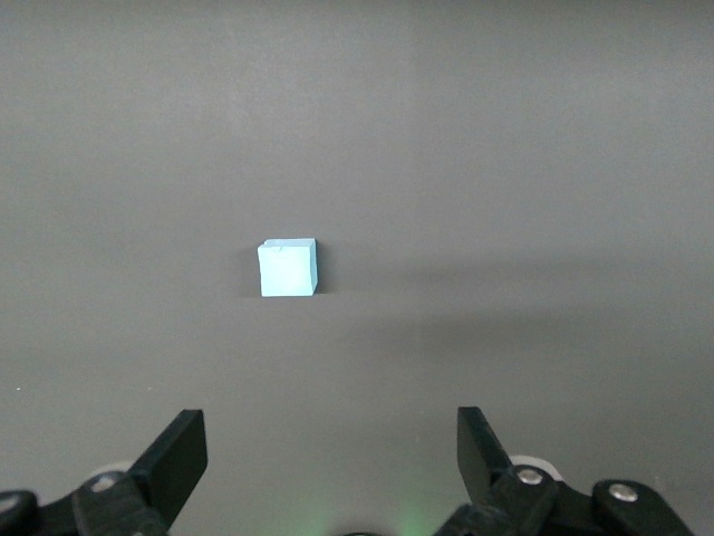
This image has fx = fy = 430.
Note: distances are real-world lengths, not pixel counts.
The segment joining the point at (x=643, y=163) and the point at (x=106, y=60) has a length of 66 cm.
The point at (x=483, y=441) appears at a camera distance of 12 cm.
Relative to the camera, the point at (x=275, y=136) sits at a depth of 52 cm.
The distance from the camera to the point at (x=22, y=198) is 54 cm.
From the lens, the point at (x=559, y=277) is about 57 cm away.
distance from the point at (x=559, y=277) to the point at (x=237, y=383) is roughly 46 cm
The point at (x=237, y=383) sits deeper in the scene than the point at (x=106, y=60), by 10 cm.
